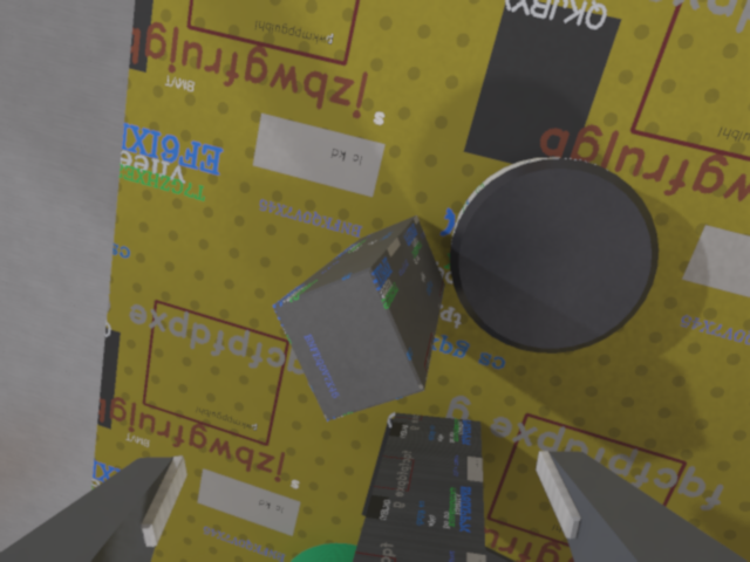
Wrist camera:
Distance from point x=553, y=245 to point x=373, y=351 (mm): 107
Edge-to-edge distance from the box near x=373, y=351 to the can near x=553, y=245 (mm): 7
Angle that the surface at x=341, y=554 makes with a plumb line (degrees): 0
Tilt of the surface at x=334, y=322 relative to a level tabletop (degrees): 0
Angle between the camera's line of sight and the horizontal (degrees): 72
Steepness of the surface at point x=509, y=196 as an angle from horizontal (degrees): 0
